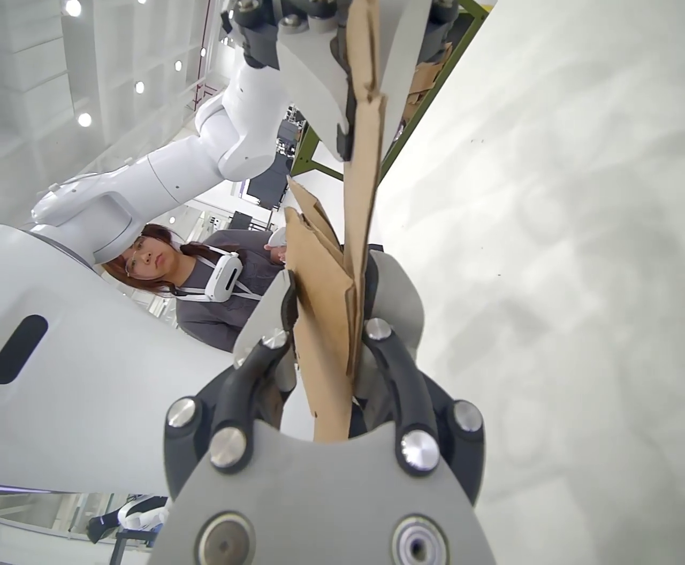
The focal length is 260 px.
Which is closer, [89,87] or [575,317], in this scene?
[575,317]

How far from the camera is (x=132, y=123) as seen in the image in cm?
458.2

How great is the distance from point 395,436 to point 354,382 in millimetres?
35

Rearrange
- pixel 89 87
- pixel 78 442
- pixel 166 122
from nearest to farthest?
1. pixel 78 442
2. pixel 89 87
3. pixel 166 122

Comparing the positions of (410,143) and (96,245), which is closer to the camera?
(96,245)

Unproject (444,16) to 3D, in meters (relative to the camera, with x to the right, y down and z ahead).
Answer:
(0.041, -0.093, 0.085)

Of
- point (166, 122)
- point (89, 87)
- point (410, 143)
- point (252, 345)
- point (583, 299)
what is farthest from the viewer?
point (166, 122)

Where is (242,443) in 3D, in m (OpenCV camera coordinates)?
(-0.020, 0.039, 0.056)

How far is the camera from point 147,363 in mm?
316

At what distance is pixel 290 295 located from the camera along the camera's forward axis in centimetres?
11.0

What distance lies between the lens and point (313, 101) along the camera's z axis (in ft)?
0.277

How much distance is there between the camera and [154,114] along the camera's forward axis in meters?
4.909

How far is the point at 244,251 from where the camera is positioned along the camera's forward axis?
0.898m

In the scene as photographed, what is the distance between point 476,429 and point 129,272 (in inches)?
41.06

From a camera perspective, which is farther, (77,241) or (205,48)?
(205,48)

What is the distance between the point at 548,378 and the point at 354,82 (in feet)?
0.863

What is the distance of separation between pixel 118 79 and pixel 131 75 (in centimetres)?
31.2

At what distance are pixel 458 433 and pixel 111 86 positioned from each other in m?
6.064

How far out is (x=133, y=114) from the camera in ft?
14.788

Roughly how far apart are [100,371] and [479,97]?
62.1 centimetres

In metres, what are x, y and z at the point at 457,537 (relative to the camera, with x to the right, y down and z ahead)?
(0.024, 0.050, 0.043)

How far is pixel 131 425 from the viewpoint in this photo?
0.923ft

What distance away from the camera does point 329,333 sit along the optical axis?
4.25 inches
